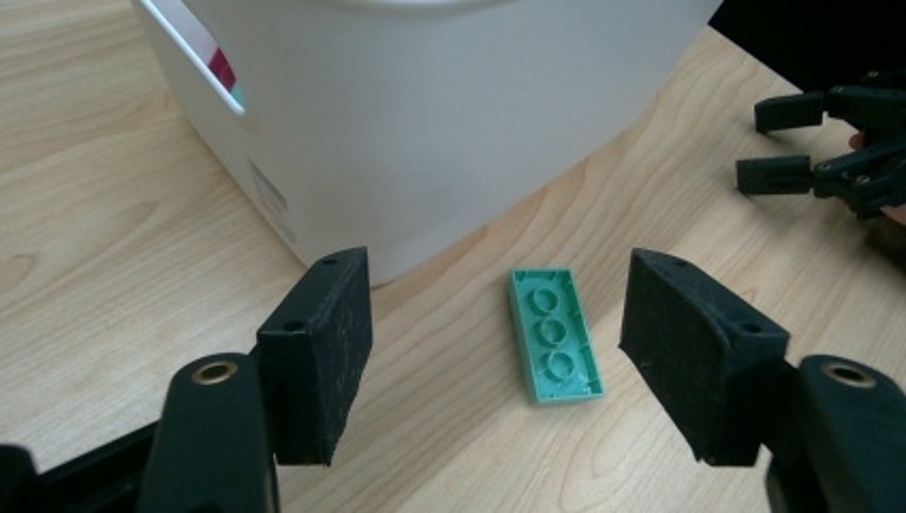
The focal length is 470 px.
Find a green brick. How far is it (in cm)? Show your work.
Position in the image: (554, 334)
Edges: (517, 341), (587, 328)
Apparent span = sqrt((587 - 517)^2 + (341 - 328)^2) = 71 px
Real span: about 3.5 cm
Distance from the camera = focal length * real span / apparent span = 470 * 3.5 / 71 = 23.2 cm
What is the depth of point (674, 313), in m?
0.08
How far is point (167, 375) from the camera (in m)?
0.18
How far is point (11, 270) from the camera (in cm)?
19.2
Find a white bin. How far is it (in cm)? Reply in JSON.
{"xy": [428, 118], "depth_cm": 12.4}
